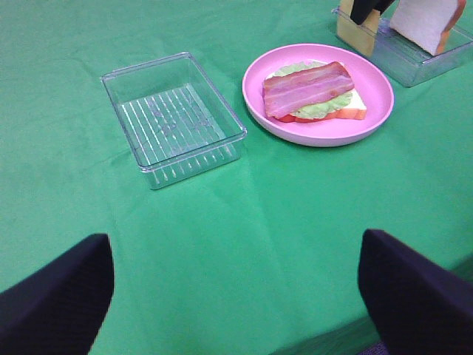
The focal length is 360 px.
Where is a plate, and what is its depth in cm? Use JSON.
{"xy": [334, 132], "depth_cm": 49.7}
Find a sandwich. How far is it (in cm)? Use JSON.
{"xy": [315, 92], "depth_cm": 50.7}
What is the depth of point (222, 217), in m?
0.415
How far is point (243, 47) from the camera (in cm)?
63.7
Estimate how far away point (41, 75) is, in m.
0.581
